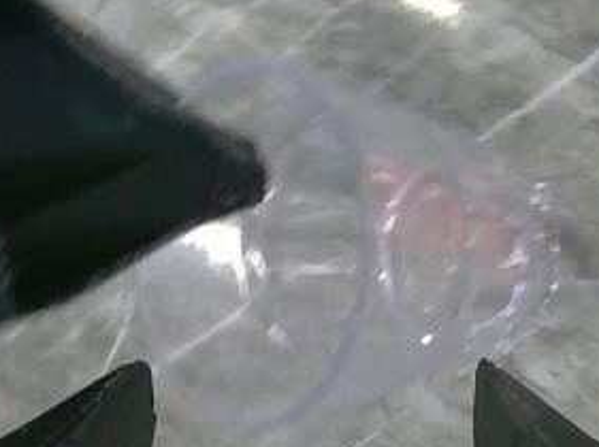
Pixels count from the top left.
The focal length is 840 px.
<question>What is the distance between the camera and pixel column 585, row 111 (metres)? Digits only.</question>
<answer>0.317</answer>
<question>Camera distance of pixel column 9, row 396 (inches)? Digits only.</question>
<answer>15.6</answer>
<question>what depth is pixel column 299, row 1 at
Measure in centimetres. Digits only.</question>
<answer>34.4</answer>
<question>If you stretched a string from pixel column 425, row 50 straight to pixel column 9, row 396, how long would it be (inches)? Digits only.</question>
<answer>9.8</answer>
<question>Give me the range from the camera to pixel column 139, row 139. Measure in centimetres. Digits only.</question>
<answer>19.5</answer>
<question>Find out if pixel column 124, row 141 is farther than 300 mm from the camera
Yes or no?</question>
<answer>no</answer>
